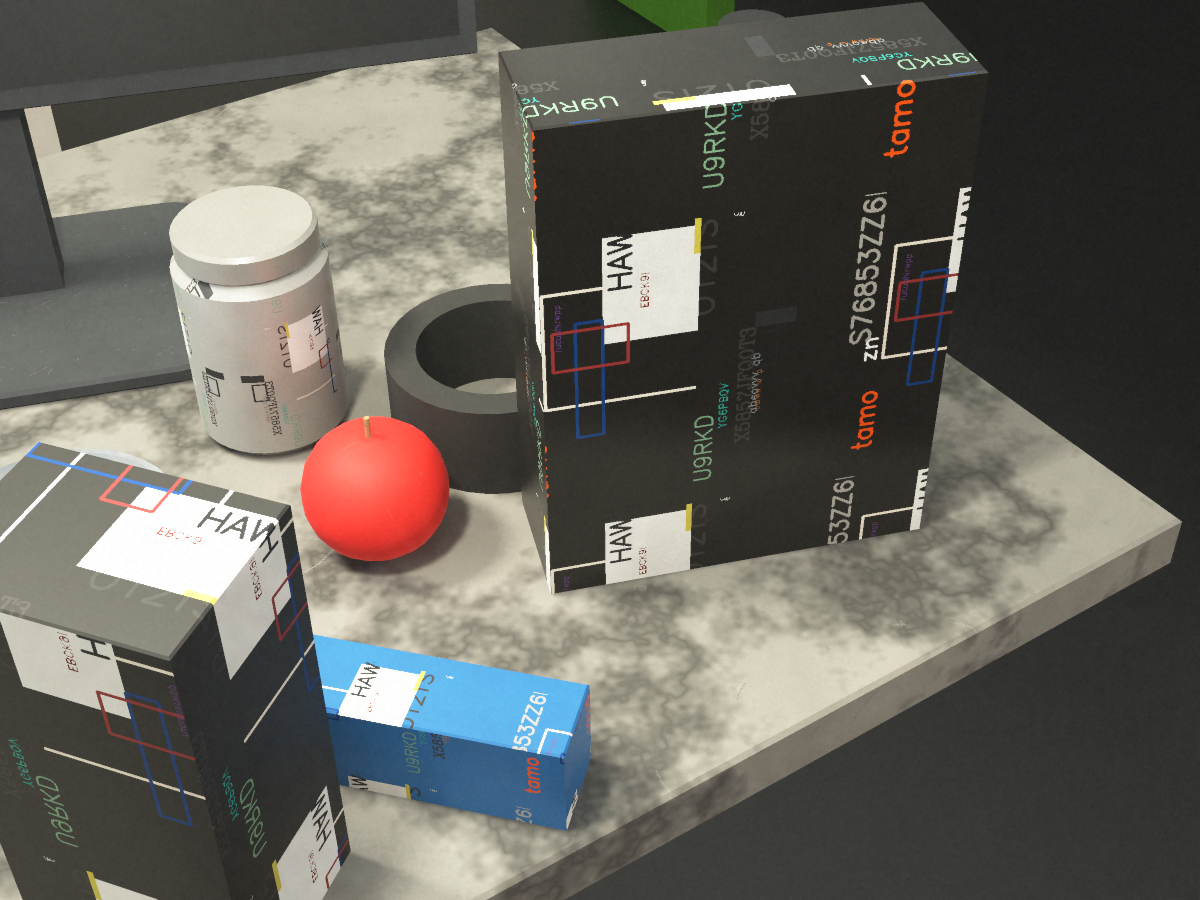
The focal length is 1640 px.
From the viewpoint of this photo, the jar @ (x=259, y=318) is 0.743 m away.
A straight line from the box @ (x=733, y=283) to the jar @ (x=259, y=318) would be 0.230 m long.
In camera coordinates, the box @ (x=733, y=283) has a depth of 0.640 m.
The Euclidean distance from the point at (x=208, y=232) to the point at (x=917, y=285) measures 0.317 m.
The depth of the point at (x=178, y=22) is 0.810 m.
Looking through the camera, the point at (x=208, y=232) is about 0.744 m away.
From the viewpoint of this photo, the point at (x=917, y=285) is 0.663 m away.
